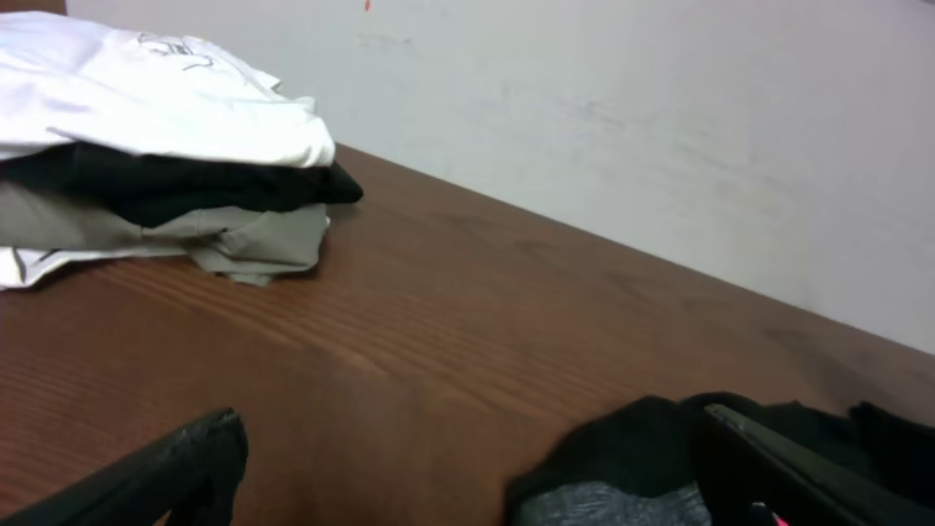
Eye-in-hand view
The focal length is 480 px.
How far is the fingertip position from the beige cloth at 252,246 (millimeters)? Leave out the unit.
276
is the black fabric at 151,189 on the gripper's right side
No.
Relative to my fingertips, how far to the side is the white garment at 138,92 (millimeters)? Leave out the unit. Count right as positive.
-209
Find how much the white garment at 138,92 is above or below the end effector axis, per the wrist camera. Report lengths in millimeters. Leave out the unit. Count down as positive.
-39
Along the gripper's pointing direction, would the black fabric at 151,189 lie beyond a 300 millimeters advance?
No.
